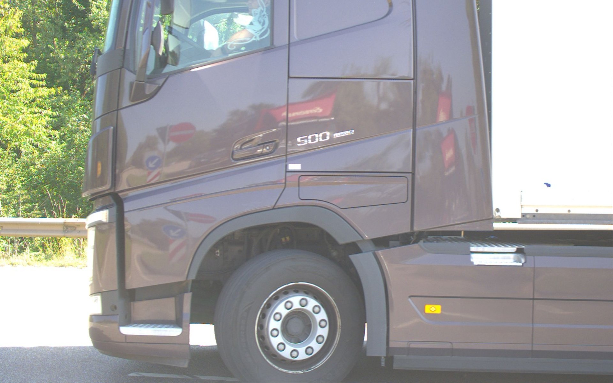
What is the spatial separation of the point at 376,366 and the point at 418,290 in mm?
582

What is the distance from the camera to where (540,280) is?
704 cm

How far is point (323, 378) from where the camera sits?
7.11m

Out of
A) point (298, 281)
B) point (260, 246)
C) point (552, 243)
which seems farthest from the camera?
point (552, 243)

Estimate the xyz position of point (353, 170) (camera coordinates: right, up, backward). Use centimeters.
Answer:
(32, 11, -708)

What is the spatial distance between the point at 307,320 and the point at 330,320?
0.17 meters

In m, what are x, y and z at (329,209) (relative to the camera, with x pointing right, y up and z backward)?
(0.17, -0.14, -7.11)

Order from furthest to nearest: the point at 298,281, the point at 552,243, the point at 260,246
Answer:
the point at 552,243, the point at 260,246, the point at 298,281

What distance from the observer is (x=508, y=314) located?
7240 mm

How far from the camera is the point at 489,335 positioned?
7.09 meters

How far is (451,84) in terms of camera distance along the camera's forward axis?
711 cm

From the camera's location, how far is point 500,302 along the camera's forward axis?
7.07 m

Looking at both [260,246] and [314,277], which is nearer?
[314,277]

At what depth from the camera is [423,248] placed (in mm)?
7073

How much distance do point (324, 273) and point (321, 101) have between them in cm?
111

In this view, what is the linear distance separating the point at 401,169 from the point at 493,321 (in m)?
1.14

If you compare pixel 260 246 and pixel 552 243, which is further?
pixel 552 243

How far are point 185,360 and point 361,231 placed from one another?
144 centimetres

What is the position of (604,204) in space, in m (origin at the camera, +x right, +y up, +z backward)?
(1.98, -0.11, -7.23)

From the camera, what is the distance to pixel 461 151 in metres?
7.11

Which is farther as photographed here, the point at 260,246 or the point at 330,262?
the point at 260,246

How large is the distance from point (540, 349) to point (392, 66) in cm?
204

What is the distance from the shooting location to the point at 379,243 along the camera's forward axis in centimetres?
711
